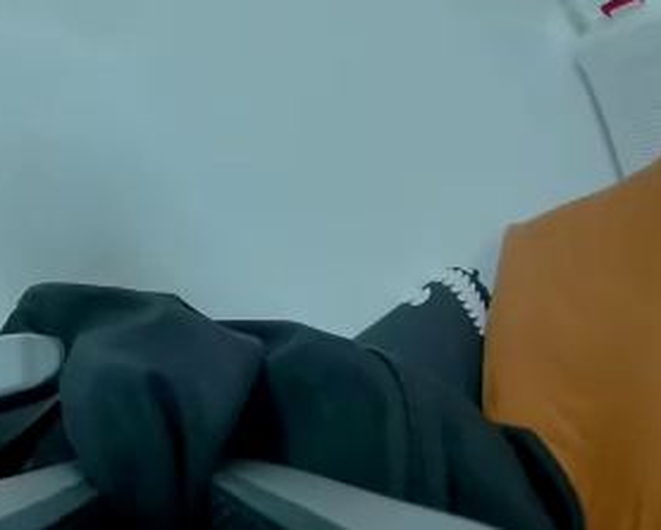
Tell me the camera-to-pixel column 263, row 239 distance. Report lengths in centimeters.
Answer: approximately 61.5 centimeters
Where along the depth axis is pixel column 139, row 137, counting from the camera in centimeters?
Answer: approximately 51.4 centimeters
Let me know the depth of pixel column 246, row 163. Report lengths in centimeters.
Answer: approximately 59.2 centimeters
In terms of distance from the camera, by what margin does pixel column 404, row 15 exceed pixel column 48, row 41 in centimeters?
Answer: approximately 26.0 centimeters
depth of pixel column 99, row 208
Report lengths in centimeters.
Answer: approximately 49.8 centimeters
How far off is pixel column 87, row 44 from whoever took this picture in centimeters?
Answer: approximately 46.0 centimeters
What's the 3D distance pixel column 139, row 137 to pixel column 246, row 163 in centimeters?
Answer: approximately 18.5 centimeters
